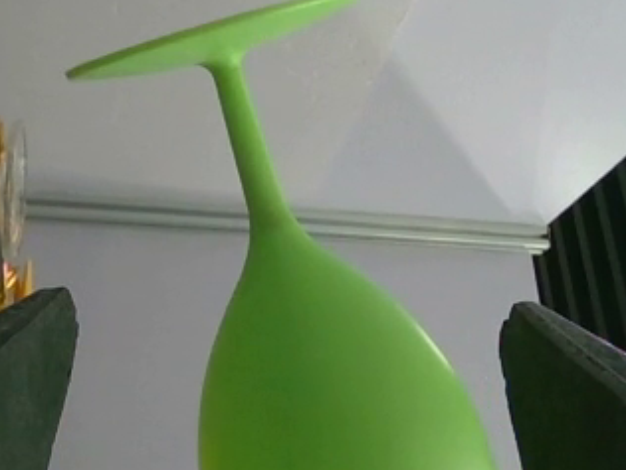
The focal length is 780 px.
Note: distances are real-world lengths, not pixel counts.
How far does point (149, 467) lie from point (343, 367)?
29.00 inches

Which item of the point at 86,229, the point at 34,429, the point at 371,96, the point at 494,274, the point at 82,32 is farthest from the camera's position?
the point at 494,274

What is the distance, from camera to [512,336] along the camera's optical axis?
145 mm

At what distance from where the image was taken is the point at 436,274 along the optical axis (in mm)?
1061

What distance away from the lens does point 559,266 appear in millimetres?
3049

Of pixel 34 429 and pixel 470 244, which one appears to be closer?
pixel 34 429

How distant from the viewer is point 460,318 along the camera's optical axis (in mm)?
1045

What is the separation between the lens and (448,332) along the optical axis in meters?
1.033

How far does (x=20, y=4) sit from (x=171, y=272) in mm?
412

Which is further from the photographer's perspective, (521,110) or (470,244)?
(470,244)

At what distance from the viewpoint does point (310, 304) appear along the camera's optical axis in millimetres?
209

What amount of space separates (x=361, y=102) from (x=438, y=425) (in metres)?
0.637

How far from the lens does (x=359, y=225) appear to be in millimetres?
1038

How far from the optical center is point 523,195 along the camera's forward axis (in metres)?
1.020

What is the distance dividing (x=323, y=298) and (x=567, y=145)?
2.530 ft

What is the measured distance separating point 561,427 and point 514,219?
994 mm

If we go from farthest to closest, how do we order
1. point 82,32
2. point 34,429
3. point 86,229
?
point 86,229 → point 82,32 → point 34,429

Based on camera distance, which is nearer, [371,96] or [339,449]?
[339,449]

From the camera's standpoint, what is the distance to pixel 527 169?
3.150 feet

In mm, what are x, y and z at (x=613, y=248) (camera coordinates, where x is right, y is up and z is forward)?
(1039, -47, 2704)

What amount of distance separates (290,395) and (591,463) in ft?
0.338

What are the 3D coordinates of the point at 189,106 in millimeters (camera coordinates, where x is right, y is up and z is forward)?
(-127, 132, 793)

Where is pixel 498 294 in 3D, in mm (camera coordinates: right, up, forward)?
(254, -81, 1075)
